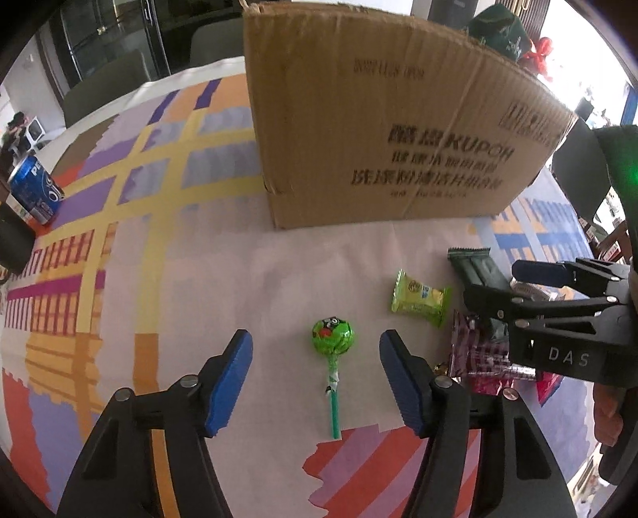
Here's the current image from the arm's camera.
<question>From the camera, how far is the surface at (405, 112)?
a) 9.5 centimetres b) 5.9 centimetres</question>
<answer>a</answer>
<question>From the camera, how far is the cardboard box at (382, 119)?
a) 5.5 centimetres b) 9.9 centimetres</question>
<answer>b</answer>
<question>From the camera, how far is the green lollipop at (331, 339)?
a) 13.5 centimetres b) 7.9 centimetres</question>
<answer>a</answer>
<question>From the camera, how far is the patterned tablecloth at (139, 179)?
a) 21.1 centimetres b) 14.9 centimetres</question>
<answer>a</answer>
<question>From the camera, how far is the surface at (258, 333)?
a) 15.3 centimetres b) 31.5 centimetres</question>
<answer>a</answer>
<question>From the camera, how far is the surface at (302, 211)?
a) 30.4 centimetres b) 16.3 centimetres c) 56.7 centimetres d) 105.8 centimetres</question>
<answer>b</answer>
